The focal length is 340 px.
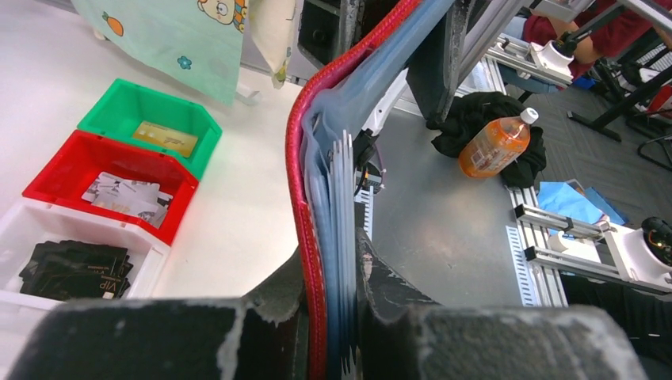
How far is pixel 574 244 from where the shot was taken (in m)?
0.843

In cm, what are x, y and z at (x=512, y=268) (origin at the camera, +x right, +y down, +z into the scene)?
(36.9, 16.8, 73.8)

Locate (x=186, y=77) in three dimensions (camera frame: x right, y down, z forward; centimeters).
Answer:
(-28.7, -21.0, 63.1)

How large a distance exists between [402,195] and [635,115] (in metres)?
4.245

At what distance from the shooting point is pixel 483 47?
769 millimetres

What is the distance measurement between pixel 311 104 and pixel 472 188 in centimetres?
80.8

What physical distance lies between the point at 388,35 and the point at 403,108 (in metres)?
0.828

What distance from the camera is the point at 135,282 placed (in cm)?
44.7

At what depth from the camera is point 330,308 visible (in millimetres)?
87

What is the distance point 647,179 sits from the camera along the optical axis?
10.000ft

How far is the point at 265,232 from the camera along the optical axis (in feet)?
1.942

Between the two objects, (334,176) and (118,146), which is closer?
(334,176)

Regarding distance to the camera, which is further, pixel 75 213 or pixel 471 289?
pixel 471 289

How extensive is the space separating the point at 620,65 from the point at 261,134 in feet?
15.671

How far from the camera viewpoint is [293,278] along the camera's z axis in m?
0.094

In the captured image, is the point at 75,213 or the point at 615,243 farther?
the point at 615,243

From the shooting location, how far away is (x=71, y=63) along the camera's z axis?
64.1cm

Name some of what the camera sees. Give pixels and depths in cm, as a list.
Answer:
- green bin [119, 103]: 57.0 cm
- golden card [165, 138]: 62.1 cm
- red bin [67, 162]: 48.5 cm
- white bin [24, 229]: 43.4 cm
